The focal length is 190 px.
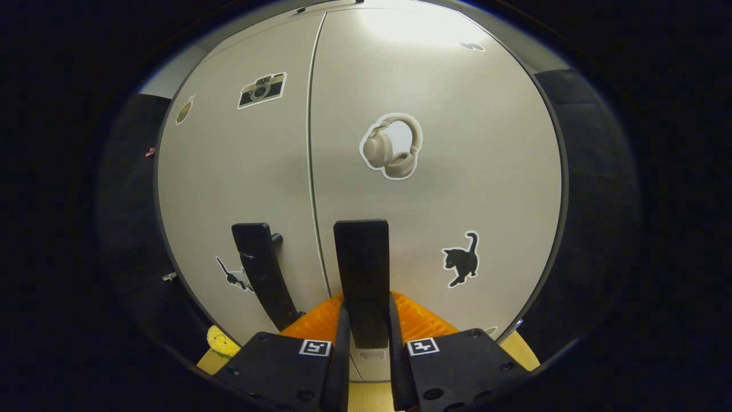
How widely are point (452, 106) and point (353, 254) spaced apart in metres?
0.140

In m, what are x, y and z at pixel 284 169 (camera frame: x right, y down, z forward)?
(-0.061, -0.035, 0.122)

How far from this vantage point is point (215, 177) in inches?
4.85

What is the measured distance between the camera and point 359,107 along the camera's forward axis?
0.366ft

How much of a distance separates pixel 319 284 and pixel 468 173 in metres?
0.157

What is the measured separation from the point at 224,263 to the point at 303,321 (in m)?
0.125

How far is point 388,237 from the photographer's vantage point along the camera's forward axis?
0.316 feet

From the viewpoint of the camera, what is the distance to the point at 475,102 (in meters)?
0.106

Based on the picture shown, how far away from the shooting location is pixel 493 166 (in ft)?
0.384

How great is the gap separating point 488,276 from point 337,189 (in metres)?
0.164

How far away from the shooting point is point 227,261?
0.462ft

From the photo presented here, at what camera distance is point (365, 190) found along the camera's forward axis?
12.4 centimetres

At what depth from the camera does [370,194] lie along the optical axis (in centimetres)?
12.5

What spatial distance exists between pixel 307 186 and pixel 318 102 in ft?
0.241

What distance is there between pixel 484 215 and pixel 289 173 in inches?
6.10

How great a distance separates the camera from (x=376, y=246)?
3.82 inches

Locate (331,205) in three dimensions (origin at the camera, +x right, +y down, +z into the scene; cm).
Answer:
(-2.5, -0.4, 12.7)

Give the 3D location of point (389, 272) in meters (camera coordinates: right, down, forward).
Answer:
(0.013, 0.041, 0.102)
